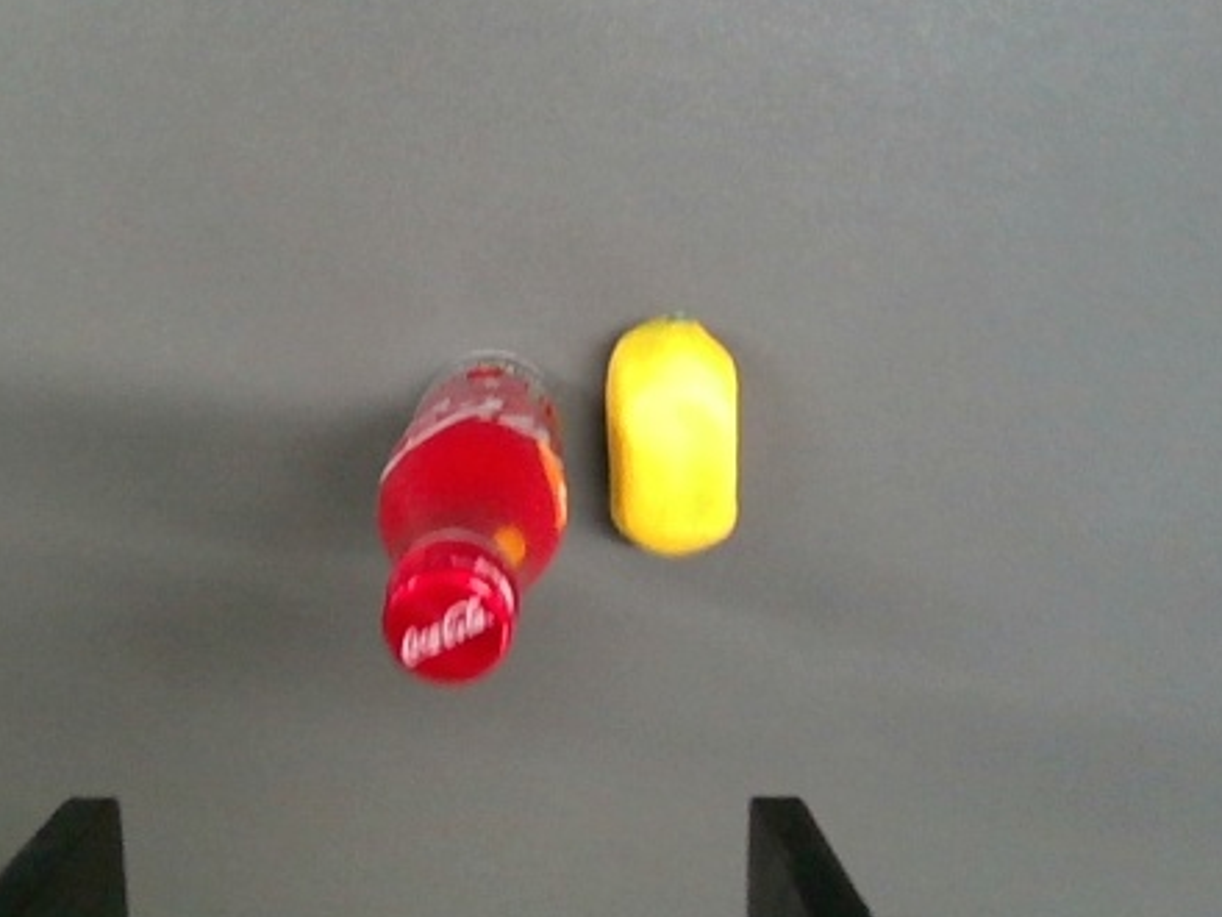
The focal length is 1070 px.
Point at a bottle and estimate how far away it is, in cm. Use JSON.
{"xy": [473, 507], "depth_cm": 25.5}
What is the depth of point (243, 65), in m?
0.367
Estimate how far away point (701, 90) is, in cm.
36.5
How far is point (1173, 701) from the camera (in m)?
0.419
